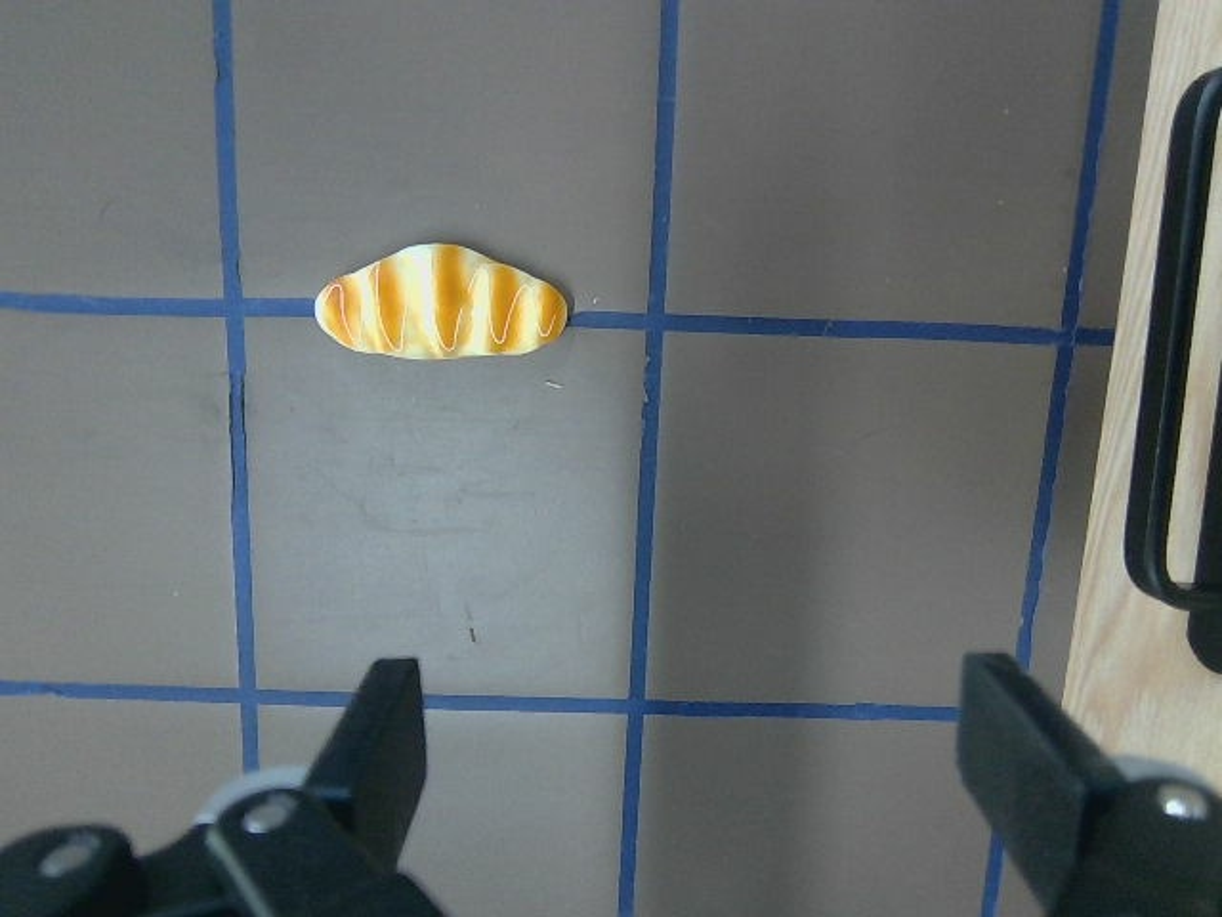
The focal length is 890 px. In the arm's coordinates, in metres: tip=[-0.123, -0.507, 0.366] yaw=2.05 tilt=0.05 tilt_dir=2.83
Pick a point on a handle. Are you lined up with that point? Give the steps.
Handle: pixel (1194, 132)
Where the gripper would land: (637, 414)
Offset right in the picture ≈ 0.186 m
Offset up in the picture ≈ 0.119 m
Picture right, in the arm's axes = (cos(yaw), sin(yaw)) = (cos(2.05), sin(2.05)) = (-0.461, 0.887)
Picture up, in the arm's axes = (-sin(yaw), cos(yaw)) = (-0.887, -0.461)
Move = offset right × picture right + offset up × picture up = 0.186 × (-0.461, 0.887) + 0.119 × (-0.887, -0.461) = (-0.191, 0.110) m
Goal = tip + move = (-0.123, -0.507) + (-0.191, 0.110) = (-0.314, -0.397) m
Length of the move = √((-0.191)² + 0.110²) = 0.220 m
Lined up (within 0.02 m)? 0.220 ≥ 0.02, so no
